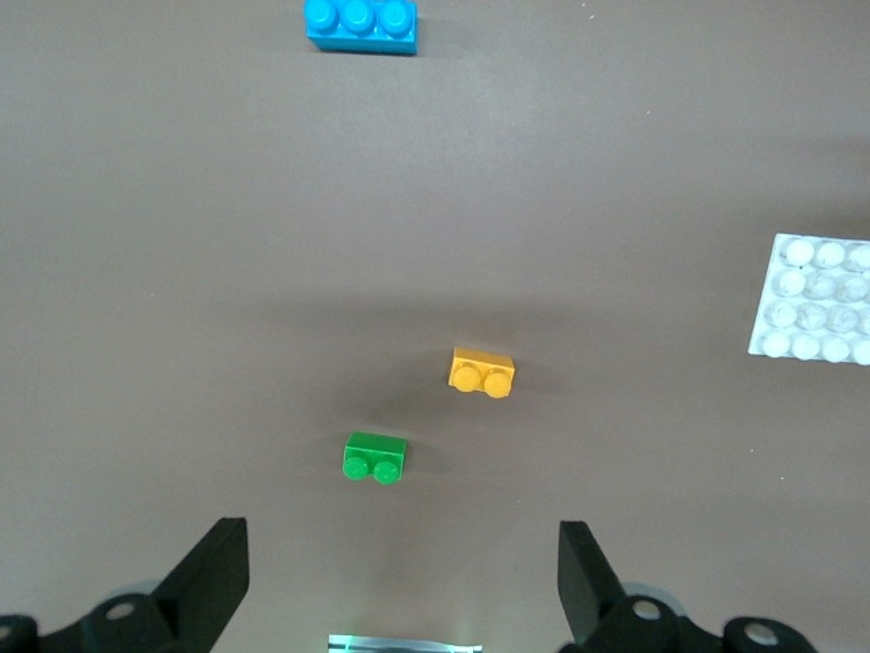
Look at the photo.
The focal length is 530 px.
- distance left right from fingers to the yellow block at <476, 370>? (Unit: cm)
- For the yellow block at <476, 370>: 4.6 cm right.
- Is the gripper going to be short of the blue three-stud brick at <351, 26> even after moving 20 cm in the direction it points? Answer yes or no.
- Yes
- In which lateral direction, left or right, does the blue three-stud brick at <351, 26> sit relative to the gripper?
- Left, that's it.
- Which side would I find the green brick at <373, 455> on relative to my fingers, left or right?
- Confirmed: left.
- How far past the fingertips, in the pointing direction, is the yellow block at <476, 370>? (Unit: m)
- 0.358 m or so.
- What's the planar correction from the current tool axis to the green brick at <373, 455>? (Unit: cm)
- Move the gripper 6.0 cm left and 10.0 cm down.
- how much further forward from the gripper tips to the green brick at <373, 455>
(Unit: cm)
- That'd be 38.1 cm.
